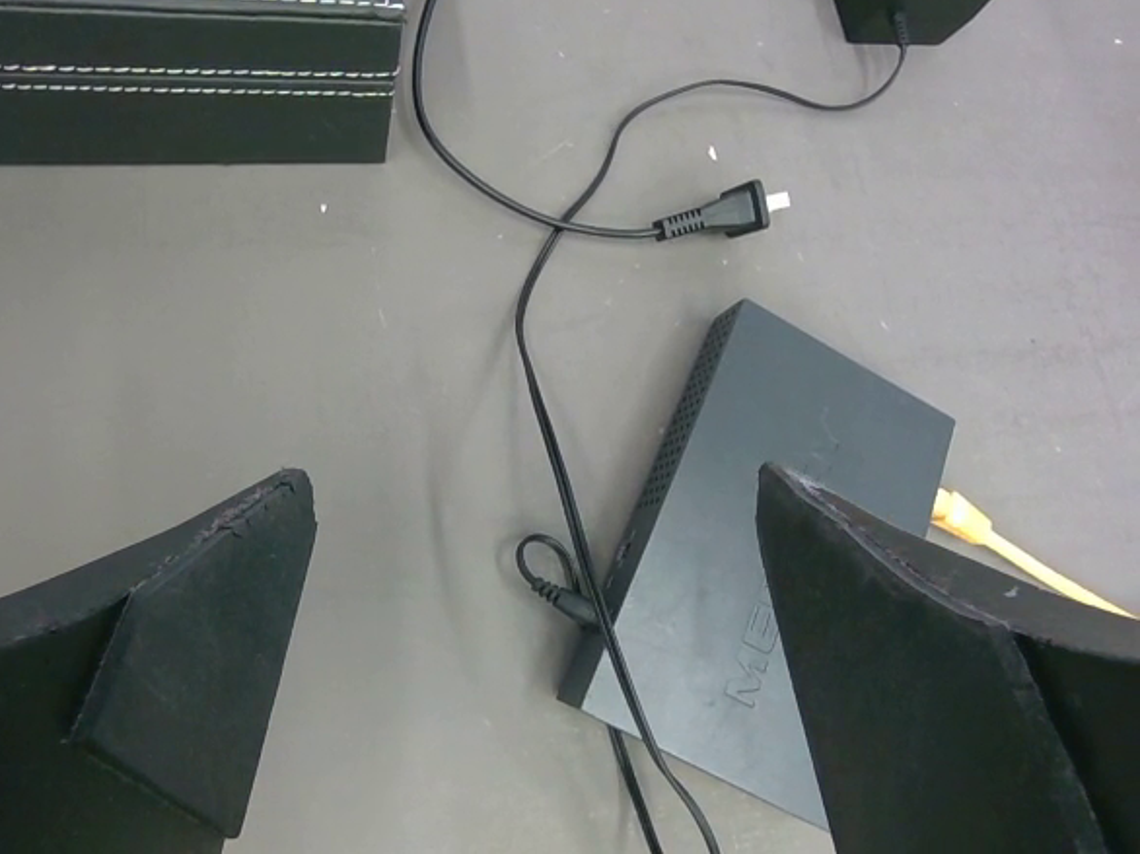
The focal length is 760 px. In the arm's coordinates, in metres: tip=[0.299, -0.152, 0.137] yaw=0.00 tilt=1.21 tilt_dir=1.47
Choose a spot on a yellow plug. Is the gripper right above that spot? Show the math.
Yellow plug: at (956, 514)
Spot straight below the gripper: (447, 552)
Offset right in the picture ≈ 0.196 m
Offset up in the picture ≈ 0.018 m
Picture right, in the arm's axes = (cos(yaw), sin(yaw)) = (cos(0.00), sin(0.00)) = (1.000, 0.000)
Picture up, in the arm's axes = (-sin(yaw), cos(yaw)) = (0.000, 1.000)
Move = offset right × picture right + offset up × picture up = 0.196 × (1.000, 0.000) + 0.018 × (0.000, 1.000) = (0.196, 0.018) m
Target = tip + move = (0.299, -0.152) + (0.196, 0.018) = (0.495, -0.134) m
Distance to move = √(0.196² + 0.018²) = 0.197 m
Lined up (within 0.02 m)? 0.197 ≥ 0.02, so no
